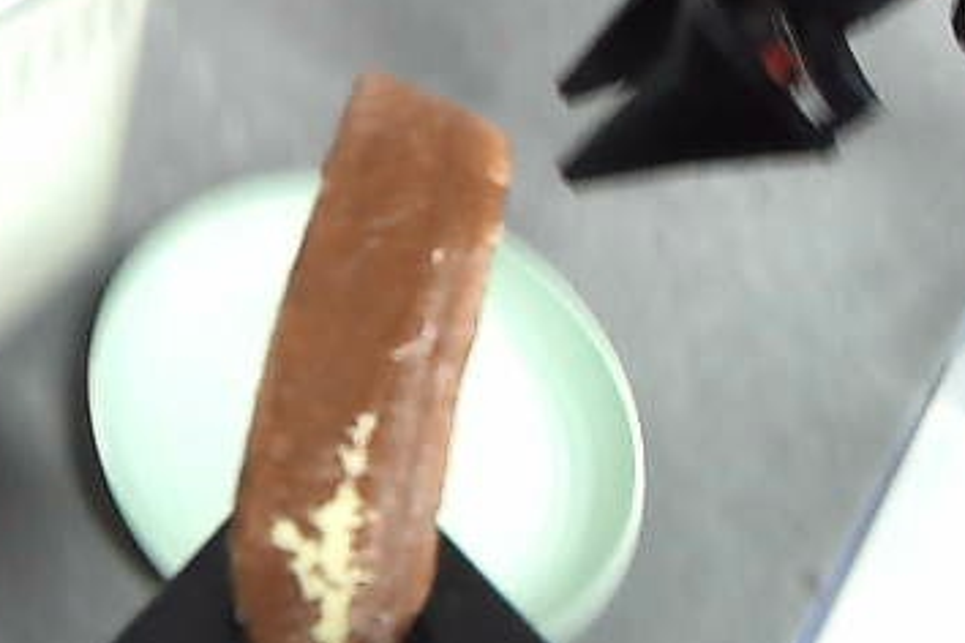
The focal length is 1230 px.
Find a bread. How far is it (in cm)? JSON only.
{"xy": [377, 320], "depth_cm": 8.6}
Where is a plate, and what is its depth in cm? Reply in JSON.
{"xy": [541, 499], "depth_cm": 45.7}
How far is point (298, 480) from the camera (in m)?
0.084
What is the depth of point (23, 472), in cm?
41.5
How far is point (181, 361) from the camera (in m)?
0.457
